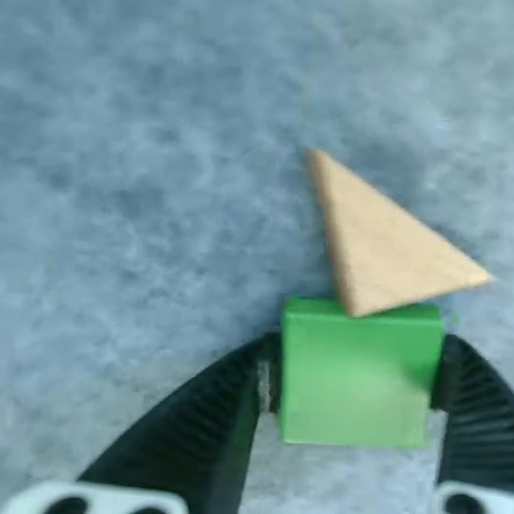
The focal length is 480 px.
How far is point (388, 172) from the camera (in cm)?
10.4
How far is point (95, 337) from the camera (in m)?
0.112
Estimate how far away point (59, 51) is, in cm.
9.3
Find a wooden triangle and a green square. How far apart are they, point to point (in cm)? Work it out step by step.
Wooden triangle: pixel (384, 242), depth: about 10.0 cm
Green square: pixel (353, 386), depth: about 10.6 cm
Offset in the image plane: about 3.2 cm
Depth offset = 10.6 - 10.0 = 0.6 cm
Total distance = sqrt(offset in the image plane^2 + depth offset^2) = sqrt(3.2^2 + 0.6^2) = 3.3 cm
